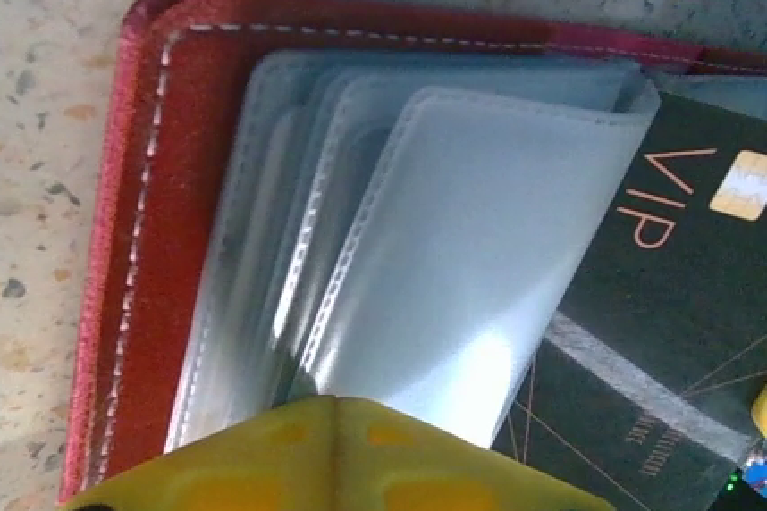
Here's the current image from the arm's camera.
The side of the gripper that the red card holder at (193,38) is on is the left.
